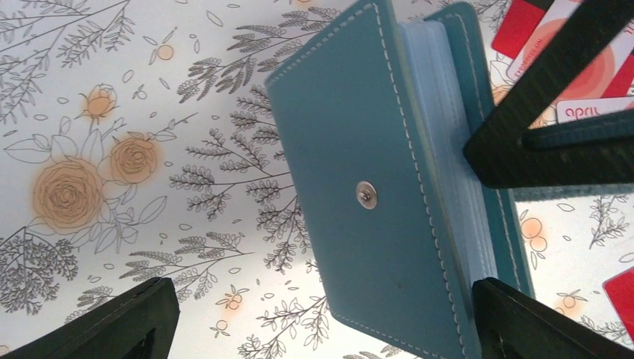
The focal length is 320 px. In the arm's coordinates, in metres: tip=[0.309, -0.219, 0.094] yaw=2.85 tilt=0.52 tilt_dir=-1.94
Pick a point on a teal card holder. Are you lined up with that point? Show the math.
Teal card holder: at (359, 149)
Spot straight below the gripper: (320, 268)
Error right in the image ≈ 0.012 m
Error up in the image ≈ 0.044 m
Image right, in the arm's axes = (cos(yaw), sin(yaw)) = (cos(2.85), sin(2.85)) = (-0.958, 0.287)
Image up, in the arm's axes = (-sin(yaw), cos(yaw)) = (-0.287, -0.958)
Move = error right × image right + error up × image up = 0.012 × (-0.958, 0.287) + 0.044 × (-0.287, -0.958) = (-0.024, -0.039) m
Goal = tip + move = (0.309, -0.219) + (-0.024, -0.039) = (0.285, -0.258) m
Length of the move = √((-0.024)² + (-0.039)²) = 0.046 m
Lined up (within 0.02 m)? 0.046 ≥ 0.02, so no
